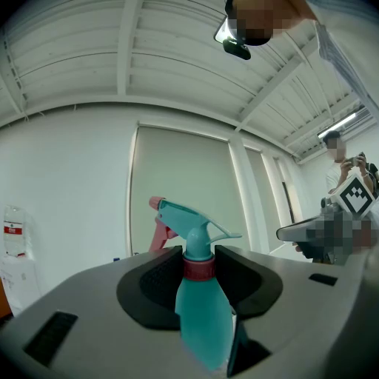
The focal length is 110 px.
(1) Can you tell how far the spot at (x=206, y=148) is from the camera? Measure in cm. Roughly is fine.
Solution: 172 centimeters
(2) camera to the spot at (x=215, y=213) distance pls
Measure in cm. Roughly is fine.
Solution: 140 centimeters
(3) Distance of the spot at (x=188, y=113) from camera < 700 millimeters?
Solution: No
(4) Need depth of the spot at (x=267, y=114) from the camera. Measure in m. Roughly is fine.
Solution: 1.62 meters
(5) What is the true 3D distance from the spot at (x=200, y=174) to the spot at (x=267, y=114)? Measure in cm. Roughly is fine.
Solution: 183 centimeters
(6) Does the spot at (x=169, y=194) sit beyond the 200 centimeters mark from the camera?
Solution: No
